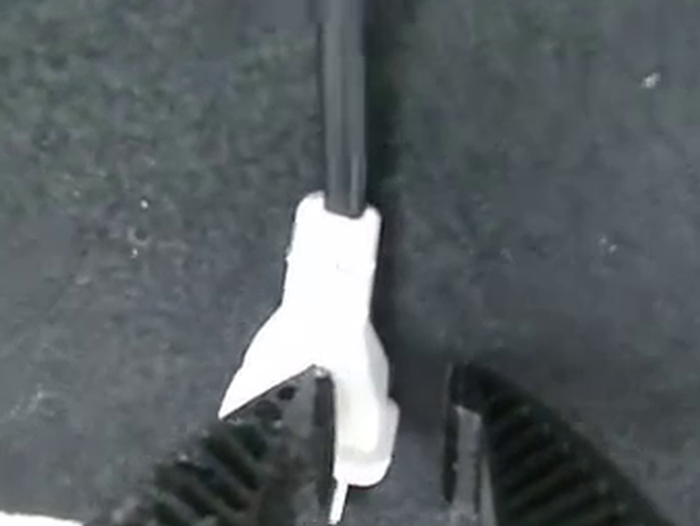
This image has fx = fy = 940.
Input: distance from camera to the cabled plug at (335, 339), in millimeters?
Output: 127 mm
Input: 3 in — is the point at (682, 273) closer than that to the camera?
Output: no
